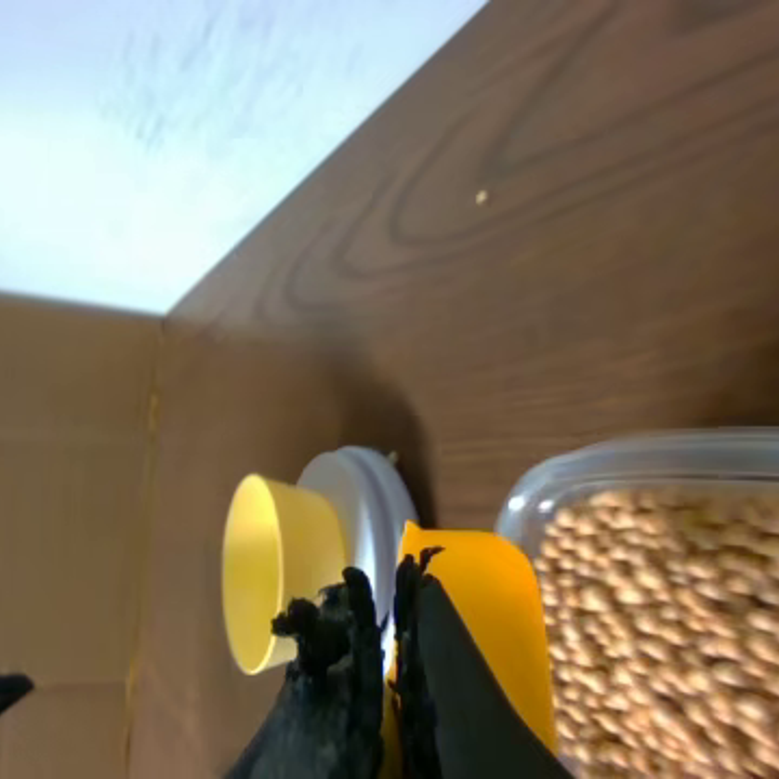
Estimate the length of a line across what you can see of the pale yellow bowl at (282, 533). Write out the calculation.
Actual size ~ 11.7 cm
Edge pixels: (249, 671), (302, 490)
Size in pixels = sqrt((302 - 249)**2 + (671 - 490)**2) = 189 px
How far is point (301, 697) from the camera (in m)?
0.069
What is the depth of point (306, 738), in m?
0.062
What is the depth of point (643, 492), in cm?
21.2
